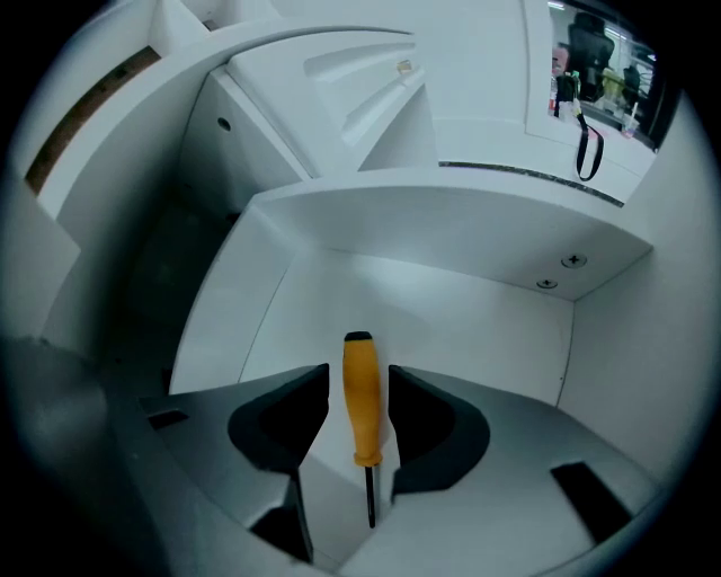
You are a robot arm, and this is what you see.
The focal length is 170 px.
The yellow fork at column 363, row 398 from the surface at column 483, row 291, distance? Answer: No yellow fork in view, so I can't say.
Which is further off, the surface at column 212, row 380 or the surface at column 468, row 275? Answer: The surface at column 212, row 380.
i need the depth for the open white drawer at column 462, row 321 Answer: Roughly 4.6 inches.
